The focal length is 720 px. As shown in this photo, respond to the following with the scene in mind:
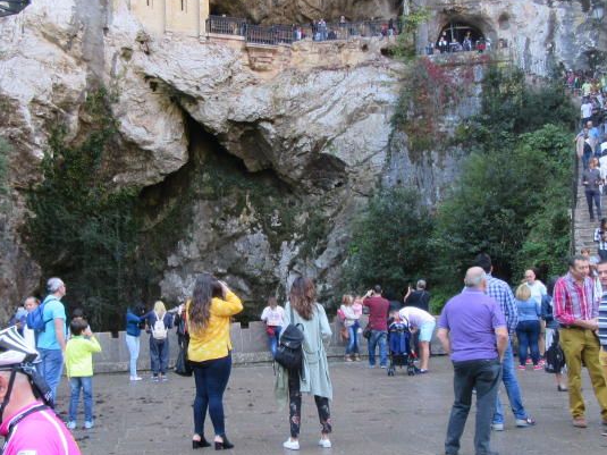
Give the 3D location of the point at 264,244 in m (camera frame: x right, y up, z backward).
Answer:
(-1.94, -0.85, -35.52)

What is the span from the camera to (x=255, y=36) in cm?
3586

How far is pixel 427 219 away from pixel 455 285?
3825 millimetres

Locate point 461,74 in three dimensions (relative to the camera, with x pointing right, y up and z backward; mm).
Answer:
(6761, 6611, -32041)

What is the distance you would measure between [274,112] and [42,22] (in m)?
10.8

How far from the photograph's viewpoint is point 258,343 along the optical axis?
19.6 meters

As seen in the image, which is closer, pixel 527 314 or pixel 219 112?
pixel 527 314

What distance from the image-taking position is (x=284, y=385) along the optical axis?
7044mm

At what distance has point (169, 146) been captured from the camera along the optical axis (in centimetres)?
3359

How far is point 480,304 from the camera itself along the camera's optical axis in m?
6.56

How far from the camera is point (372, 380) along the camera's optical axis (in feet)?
42.9

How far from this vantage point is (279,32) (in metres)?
36.4

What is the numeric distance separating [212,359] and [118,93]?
26.8m

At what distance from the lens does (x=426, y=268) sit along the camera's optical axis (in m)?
28.6

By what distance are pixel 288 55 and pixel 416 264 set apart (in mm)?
12822

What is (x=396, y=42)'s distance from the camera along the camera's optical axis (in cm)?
3422

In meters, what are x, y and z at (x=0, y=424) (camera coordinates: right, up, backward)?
(-1.01, -0.66, -2.30)

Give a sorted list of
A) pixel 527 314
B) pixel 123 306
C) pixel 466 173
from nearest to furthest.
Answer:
1. pixel 527 314
2. pixel 466 173
3. pixel 123 306

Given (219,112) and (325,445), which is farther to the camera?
(219,112)

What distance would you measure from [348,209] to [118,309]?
1163 centimetres

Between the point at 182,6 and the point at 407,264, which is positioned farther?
the point at 182,6

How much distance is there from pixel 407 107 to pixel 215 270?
12.2 meters

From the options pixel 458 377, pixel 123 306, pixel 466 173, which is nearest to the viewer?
pixel 458 377
